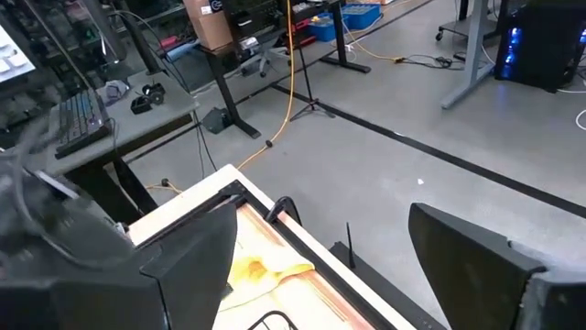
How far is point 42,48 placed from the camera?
8.718 ft

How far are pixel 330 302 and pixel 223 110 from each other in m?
2.724

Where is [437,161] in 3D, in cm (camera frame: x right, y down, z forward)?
(93.0, -3.2, 199.0)

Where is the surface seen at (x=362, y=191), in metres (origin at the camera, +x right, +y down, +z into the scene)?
(0.411, 0.157, 1.920)

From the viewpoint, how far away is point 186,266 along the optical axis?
0.225ft

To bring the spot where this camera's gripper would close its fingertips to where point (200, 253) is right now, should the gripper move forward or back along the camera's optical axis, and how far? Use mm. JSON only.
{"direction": "back", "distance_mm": 33}

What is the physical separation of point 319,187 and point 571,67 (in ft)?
6.996

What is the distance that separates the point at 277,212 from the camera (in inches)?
26.79

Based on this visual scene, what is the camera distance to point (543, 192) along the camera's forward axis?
1639mm

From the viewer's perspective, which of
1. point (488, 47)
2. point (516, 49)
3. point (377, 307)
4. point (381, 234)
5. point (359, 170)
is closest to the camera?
point (377, 307)

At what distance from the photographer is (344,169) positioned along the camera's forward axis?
2120 millimetres

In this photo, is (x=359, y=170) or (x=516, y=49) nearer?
(x=359, y=170)

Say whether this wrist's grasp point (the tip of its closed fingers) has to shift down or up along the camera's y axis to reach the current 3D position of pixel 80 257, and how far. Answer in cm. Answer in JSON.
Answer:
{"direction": "down", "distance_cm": 4.1}

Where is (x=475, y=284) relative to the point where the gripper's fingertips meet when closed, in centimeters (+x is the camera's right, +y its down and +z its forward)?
(3.3, 1.0, -3.6)

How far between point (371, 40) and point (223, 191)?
3734 mm

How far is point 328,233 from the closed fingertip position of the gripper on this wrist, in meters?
1.665

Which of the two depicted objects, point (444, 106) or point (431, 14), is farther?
point (431, 14)

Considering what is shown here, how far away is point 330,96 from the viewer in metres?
2.987

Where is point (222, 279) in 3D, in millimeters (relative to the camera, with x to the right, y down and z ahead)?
(-23, 35, 93)

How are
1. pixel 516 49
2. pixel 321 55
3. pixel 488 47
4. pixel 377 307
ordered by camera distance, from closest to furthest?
pixel 377 307 → pixel 516 49 → pixel 488 47 → pixel 321 55

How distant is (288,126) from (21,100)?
241.1 centimetres

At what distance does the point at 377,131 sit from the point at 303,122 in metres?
0.684

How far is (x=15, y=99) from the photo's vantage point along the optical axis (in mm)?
2623

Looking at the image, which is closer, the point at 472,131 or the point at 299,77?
the point at 472,131

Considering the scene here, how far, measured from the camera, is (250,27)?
219.1 cm

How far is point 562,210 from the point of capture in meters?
1.535

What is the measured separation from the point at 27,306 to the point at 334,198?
6.297 ft
